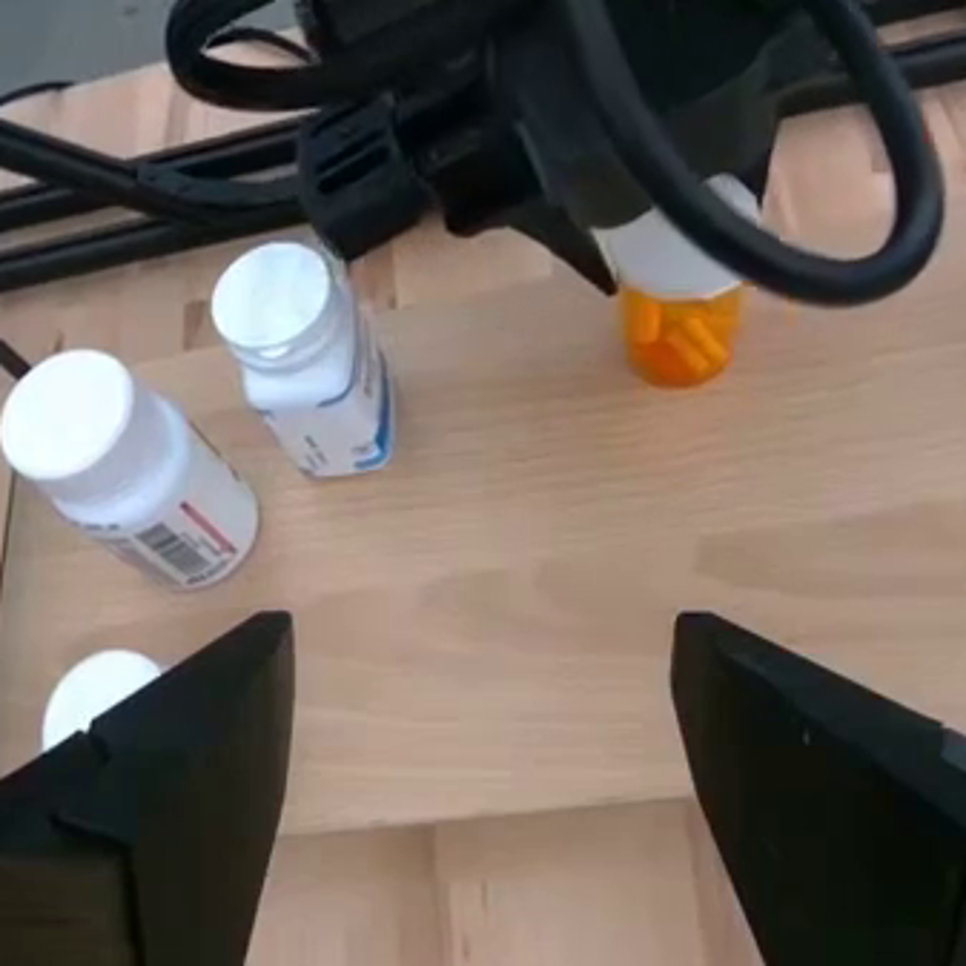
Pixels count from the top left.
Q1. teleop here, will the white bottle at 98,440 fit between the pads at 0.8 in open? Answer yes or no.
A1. no

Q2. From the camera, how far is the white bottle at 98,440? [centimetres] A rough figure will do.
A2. 26 cm

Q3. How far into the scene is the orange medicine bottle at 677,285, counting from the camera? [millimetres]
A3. 276 mm

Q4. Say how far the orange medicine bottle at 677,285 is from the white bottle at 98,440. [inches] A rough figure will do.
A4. 7 in

